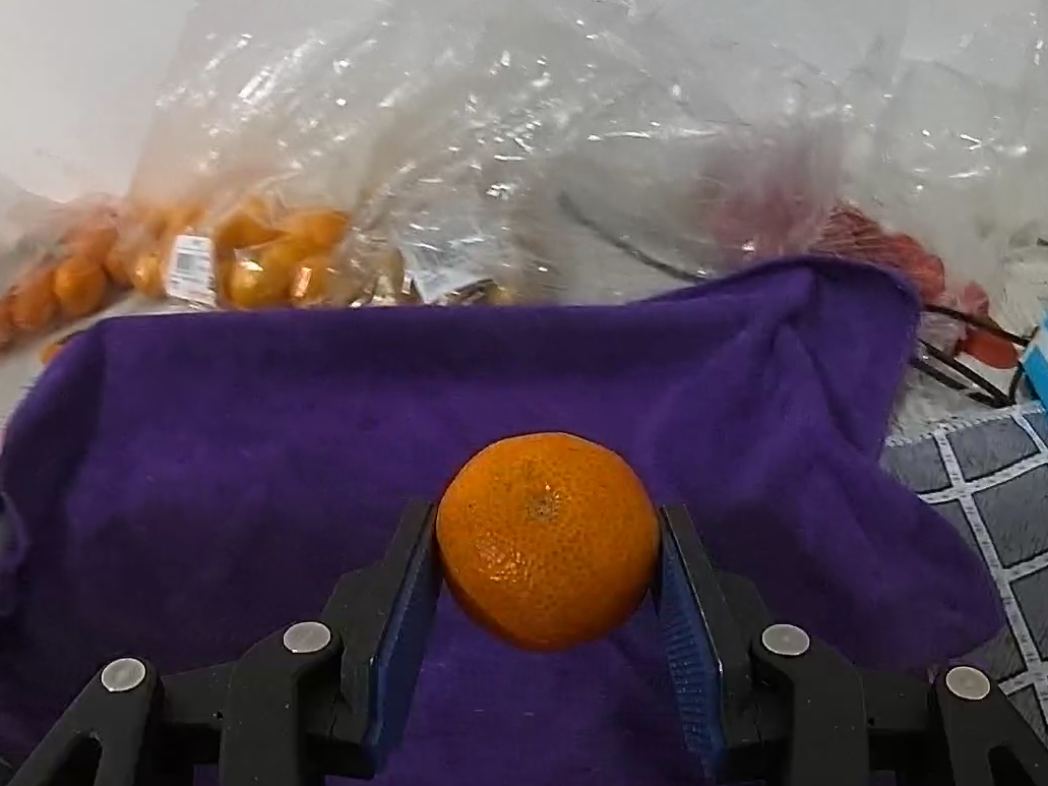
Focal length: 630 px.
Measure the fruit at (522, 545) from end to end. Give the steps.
Physical span ~ 3.7 cm
Edges: (440, 558), (657, 524)
Apparent span = sqrt((657 - 440)**2 + (558 - 524)**2) = 220 px
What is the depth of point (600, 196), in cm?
25.1
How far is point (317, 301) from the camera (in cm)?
29.3
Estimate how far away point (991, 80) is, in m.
0.260
